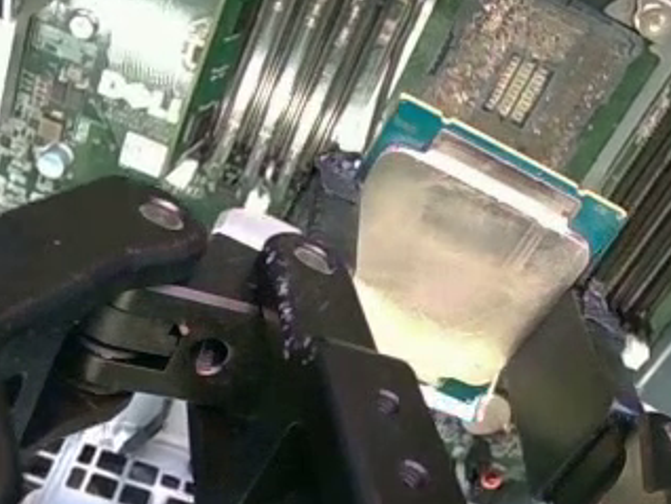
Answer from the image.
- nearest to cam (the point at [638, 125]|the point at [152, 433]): The point at [638, 125].
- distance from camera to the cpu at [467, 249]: 14.3 centimetres.
